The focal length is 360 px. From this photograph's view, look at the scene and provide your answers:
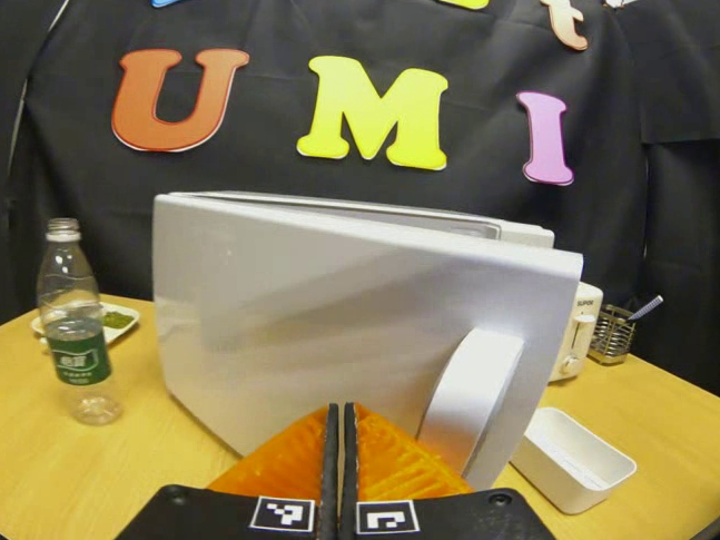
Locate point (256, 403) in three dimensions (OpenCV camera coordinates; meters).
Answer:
(-0.069, 0.102, 0.216)

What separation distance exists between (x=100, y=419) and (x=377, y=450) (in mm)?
315

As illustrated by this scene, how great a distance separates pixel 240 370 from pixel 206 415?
0.354ft

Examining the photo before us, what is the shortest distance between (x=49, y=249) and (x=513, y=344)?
0.34 m

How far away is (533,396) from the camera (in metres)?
0.13

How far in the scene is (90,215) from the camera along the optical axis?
0.62 m

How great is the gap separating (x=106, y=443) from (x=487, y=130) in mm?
970

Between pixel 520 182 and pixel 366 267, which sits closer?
pixel 366 267

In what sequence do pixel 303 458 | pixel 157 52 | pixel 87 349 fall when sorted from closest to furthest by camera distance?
pixel 303 458 < pixel 87 349 < pixel 157 52

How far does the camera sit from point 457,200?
79.5 centimetres

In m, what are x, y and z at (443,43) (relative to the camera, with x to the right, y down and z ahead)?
(0.221, -0.662, 0.732)

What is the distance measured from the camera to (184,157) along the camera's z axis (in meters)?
0.66

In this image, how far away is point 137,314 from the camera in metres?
0.53

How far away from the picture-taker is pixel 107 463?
0.683 ft

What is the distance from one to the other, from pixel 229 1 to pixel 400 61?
482 millimetres

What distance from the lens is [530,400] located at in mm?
126

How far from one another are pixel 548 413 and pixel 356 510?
1.157 feet

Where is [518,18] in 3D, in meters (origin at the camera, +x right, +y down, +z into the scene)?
(0.484, -0.848, 0.732)

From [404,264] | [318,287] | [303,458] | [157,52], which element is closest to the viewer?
[303,458]

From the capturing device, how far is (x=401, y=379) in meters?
0.15

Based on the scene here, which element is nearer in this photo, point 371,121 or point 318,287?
point 318,287

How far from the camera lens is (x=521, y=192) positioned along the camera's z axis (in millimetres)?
798

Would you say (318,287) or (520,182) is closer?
(318,287)
